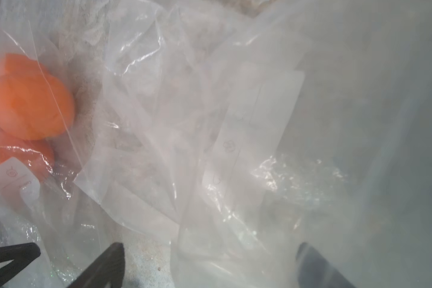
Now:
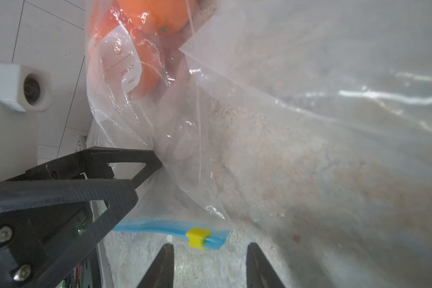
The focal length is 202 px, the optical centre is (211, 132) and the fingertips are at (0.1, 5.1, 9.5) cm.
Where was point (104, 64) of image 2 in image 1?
[0, 183]
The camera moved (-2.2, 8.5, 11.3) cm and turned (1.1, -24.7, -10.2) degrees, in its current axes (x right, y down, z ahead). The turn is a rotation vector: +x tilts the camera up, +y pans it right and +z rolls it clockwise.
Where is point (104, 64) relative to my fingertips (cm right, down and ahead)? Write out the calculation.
In image 1: (0, 183)
Lens distortion: small, but non-square pixels can throw off triangulation
Depth by eye ≈ 19.7 cm
Right of the camera ≈ -10.4 cm
Down from the camera ≈ -6.2 cm
Offset = (right, down, depth) - fingertips = (-10.4, -6.2, 19.7) - (0.1, 5.1, 9.5) = (-10.5, -11.3, 10.2) cm
Would closing now pinch that exact spot? no
